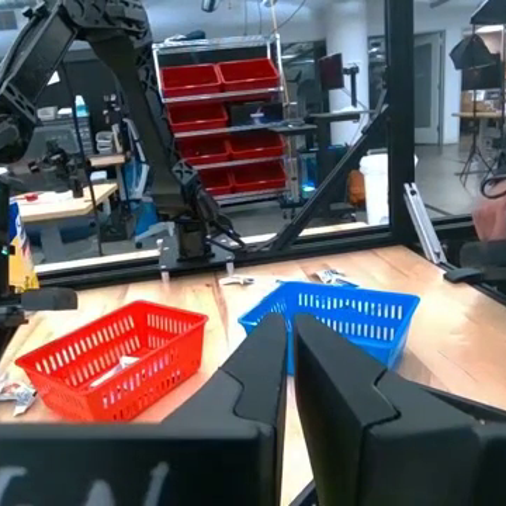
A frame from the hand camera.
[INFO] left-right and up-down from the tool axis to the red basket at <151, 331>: 12 centimeters to the left, then 20 centimeters down.
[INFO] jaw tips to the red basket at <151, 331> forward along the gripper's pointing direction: 35 centimeters.
